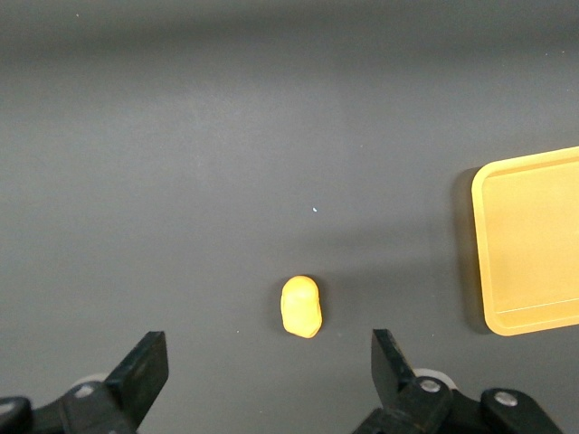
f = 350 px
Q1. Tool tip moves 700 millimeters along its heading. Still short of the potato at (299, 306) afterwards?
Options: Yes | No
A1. No

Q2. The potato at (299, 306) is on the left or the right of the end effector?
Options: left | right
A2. right

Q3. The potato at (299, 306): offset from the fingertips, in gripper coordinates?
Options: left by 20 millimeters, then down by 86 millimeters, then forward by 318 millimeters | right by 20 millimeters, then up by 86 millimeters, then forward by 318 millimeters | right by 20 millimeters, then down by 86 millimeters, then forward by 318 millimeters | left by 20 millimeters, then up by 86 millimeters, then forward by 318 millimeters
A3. right by 20 millimeters, then down by 86 millimeters, then forward by 318 millimeters

